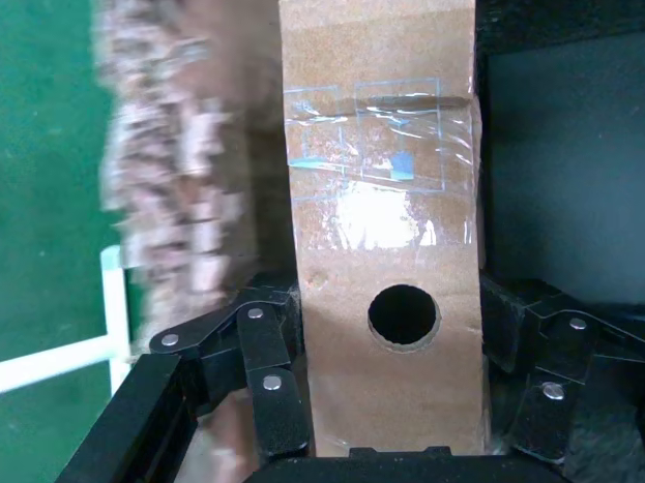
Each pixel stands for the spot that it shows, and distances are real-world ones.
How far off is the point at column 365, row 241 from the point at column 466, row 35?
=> about 6.5 centimetres
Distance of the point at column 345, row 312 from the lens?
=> about 14.0 centimetres
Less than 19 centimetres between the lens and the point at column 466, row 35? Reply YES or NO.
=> YES
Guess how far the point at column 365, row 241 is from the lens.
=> about 13.7 centimetres
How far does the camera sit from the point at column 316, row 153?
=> about 13.8 centimetres
